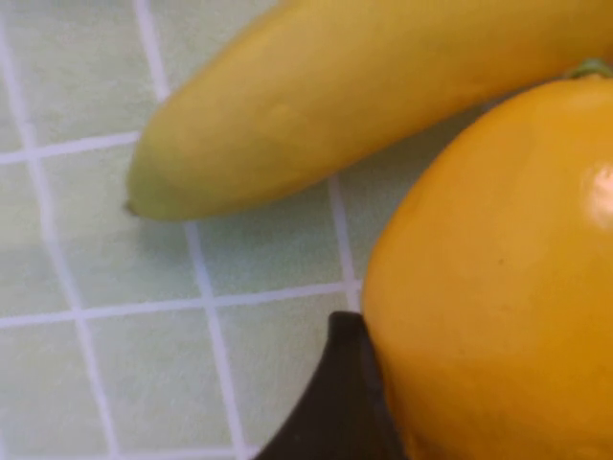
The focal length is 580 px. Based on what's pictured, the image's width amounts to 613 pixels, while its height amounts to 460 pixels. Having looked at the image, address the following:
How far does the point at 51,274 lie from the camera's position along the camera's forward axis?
0.174 metres

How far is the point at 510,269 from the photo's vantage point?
81 mm

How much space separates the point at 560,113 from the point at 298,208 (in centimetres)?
8.2

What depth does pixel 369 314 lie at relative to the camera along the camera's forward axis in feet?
0.337

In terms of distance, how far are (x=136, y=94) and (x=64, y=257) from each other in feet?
0.176

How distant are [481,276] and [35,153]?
13.2 centimetres

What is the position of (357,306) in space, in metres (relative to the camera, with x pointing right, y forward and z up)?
(0.015, 0.160, -0.019)

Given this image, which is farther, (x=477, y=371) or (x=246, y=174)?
(x=246, y=174)

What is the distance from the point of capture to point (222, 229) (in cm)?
16.1

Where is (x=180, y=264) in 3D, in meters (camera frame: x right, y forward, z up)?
(-0.035, 0.166, -0.008)

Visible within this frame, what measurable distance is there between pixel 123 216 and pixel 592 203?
0.410ft

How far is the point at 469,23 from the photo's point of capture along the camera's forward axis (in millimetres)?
102

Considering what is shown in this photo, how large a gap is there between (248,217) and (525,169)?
0.292ft

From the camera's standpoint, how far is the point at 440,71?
0.354ft

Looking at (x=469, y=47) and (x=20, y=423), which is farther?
(x=20, y=423)

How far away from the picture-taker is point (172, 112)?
4.88 inches

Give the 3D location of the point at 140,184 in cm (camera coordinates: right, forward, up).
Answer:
(-3.7, 13.3, 1.2)

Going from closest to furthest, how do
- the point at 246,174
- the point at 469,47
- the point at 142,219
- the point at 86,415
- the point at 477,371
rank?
the point at 477,371, the point at 469,47, the point at 246,174, the point at 142,219, the point at 86,415

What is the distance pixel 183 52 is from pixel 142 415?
109 mm

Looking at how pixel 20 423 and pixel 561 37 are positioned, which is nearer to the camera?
pixel 561 37

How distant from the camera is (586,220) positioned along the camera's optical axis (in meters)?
0.078

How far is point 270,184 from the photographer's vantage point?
0.126 m

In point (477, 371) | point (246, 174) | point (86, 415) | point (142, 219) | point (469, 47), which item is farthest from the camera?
point (86, 415)
